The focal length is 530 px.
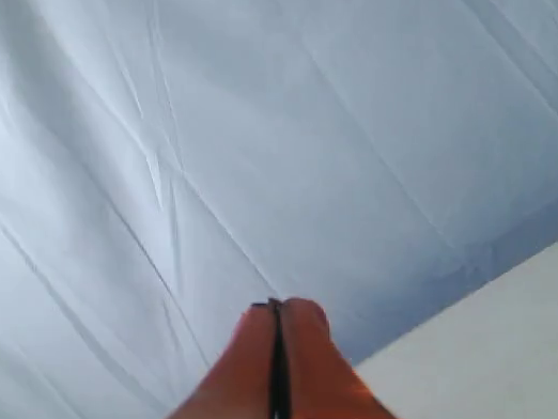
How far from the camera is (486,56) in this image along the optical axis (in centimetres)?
61.2

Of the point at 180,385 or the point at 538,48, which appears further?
the point at 180,385

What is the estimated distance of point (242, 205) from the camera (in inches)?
27.89

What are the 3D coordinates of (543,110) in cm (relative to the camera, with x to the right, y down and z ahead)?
(31.7, -11.9, 63.3)

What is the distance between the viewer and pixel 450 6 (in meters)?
0.596

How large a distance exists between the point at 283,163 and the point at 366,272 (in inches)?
7.57

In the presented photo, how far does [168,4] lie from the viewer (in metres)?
0.620

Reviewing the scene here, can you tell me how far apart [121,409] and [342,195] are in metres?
0.519

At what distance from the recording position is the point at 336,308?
0.754m

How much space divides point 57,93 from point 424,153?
18.56 inches

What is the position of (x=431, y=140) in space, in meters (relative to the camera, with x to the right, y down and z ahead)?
(0.190, -0.086, 0.655)

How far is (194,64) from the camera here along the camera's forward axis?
0.643 metres

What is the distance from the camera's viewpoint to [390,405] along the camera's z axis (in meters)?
0.560

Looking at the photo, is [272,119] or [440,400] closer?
[440,400]

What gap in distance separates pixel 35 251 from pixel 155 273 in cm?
17.6

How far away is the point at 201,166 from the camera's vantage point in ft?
2.274

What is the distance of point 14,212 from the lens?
2.440ft

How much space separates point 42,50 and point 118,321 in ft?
1.298

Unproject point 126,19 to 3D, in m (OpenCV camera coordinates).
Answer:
(-0.181, -0.226, 0.628)

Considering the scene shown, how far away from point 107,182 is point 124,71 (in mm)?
153

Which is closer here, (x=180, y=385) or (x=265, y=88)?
(x=265, y=88)
